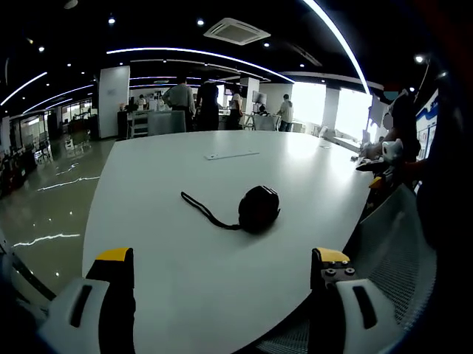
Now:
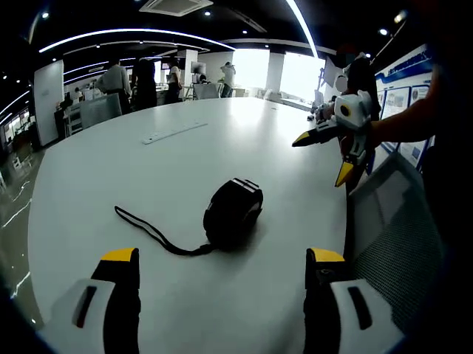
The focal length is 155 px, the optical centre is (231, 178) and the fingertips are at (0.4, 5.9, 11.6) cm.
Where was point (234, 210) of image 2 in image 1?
[260, 203]
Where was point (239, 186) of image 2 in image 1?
[264, 190]
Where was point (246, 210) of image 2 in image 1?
[267, 204]
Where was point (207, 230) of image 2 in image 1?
[240, 214]
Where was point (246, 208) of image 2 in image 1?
[268, 203]
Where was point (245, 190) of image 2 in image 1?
[267, 192]
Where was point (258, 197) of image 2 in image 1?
[275, 198]
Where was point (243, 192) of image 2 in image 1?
[266, 193]
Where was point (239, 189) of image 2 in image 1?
[264, 191]
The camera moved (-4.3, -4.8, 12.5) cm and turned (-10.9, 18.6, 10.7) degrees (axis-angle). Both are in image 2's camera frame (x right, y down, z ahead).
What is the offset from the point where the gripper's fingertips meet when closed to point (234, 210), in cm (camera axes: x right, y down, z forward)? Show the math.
In image 1: (260, 203)
Lens distortion: small
Corrected for the turn = (260, 203) rotated by (10.9, -18.6, -10.7) degrees = (211, 172)
Parallax in y = 172 - 210 = -38 px
Pixels from centre = 172 - 178 = -6 px
Depth = (focal length * move down - pixels from centre * move ahead) / parallax = (155 * (-4.8) - (-6) * 12.5) / (-38) = (-744 - (-75)) / (-38) = -669 / (-38) = 17.6 cm
Right of the camera ~ 0.4 cm
Down from the camera ~ 3.8 cm
From the fingertips = (right, down, depth) - fingertips = (0.4, 3.8, 17.6) - (0.4, 5.9, 11.6) = (0.0, -2.1, 6.0) cm
Between the fingers? no
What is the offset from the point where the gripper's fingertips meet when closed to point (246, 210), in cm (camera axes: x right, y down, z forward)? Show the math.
In image 1: (267, 204)
Lens distortion: small
Corrected for the turn = (267, 204) rotated by (10.9, -18.6, -10.7) degrees = (217, 172)
Parallax in y = 172 - 210 = -38 px
Pixels from centre = 172 - 178 = -6 px
Depth = (focal length * move down - pixels from centre * move ahead) / parallax = (155 * (-4.8) - (-6) * 12.5) / (-38) = (-744 - (-75)) / (-38) = -669 / (-38) = 17.6 cm
Right of the camera = (x - centre x) * depth / focal length = (246 - 231) * 17.6 / 155 = 1.7 cm
Down from the camera = (y - centre y) * depth / focal length = (210 - 178) * 17.6 / 155 = 3.6 cm
From the fingertips = (right, down, depth) - fingertips = (1.7, 3.6, 17.6) - (0.4, 5.9, 11.6) = (1.3, -2.3, 6.0) cm
Between the fingers? no
